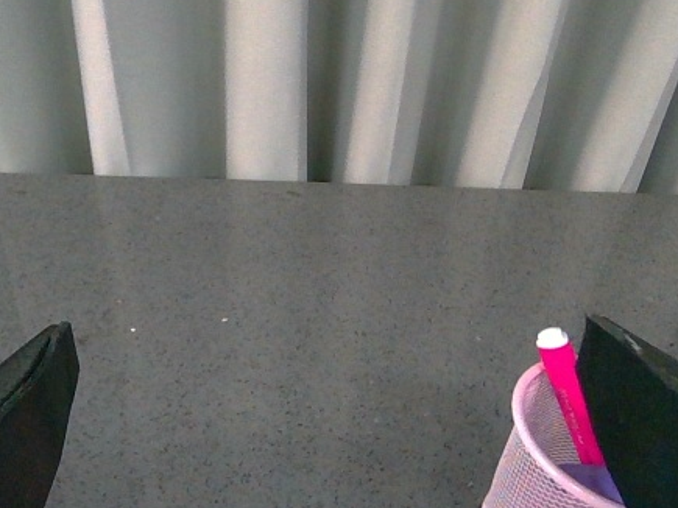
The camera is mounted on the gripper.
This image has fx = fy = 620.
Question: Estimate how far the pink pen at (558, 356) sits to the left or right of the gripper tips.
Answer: Right by 0.12 m

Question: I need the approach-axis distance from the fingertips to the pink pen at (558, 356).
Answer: Roughly 0.12 m

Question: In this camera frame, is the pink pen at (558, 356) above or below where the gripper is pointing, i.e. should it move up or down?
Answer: Down

